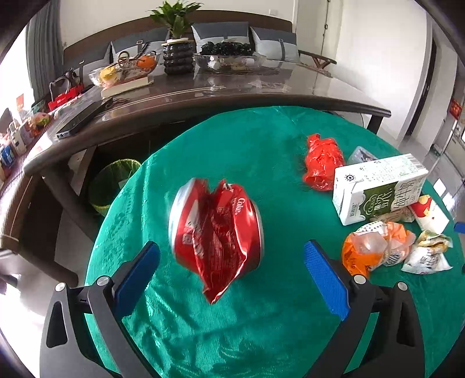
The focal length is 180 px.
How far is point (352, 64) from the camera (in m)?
1.590
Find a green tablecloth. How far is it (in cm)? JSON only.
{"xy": [261, 325], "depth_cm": 10.1}
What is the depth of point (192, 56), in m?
0.438
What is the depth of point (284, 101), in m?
0.336
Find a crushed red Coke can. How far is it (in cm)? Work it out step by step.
Position in the image: (216, 229)
Endpoints: (177, 261), (254, 203)
Span in the image = sqrt((254 - 177)^2 + (261 - 203)^2) = 96 px
Actual span: about 5.9 cm
Distance from the camera = focal length * actual span / span in the image = 180 * 5.9 / 96 = 11.1 cm
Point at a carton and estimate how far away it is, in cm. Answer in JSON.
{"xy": [378, 189], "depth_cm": 12.1}
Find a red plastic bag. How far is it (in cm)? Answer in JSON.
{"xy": [323, 162], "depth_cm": 17.6}
